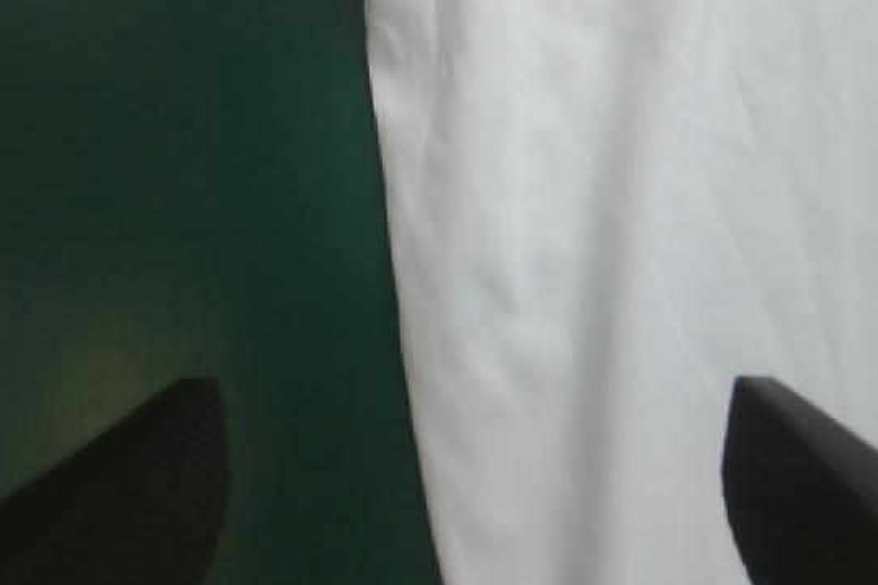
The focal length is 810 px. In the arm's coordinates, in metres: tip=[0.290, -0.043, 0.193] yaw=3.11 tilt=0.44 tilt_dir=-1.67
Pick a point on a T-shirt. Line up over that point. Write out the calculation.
T-shirt: at (694, 196)
Going straight down, the gripper lands at: (468, 361)
Error right in the picture ≈ 0.068 m
Error up in the picture ≈ 0.047 m
Picture right, in the arm's axes = (cos(yaw), sin(yaw)) = (cos(3.11), sin(3.11)) = (-1.000, 0.032)
Picture up, in the arm's axes = (-sin(yaw), cos(yaw)) = (-0.032, -1.000)
Move = error right × picture right + error up × picture up = 0.068 × (-1.000, 0.032) + 0.047 × (-0.032, -1.000) = (-0.070, -0.045) m
Goal = tip + move = (0.290, -0.043) + (-0.070, -0.045) = (0.220, -0.088) m
Distance to move = √((-0.070)² + (-0.045)²) = 0.083 m
Lined up before moving (within 0.02 m)? 0.083 ≥ 0.02, so no
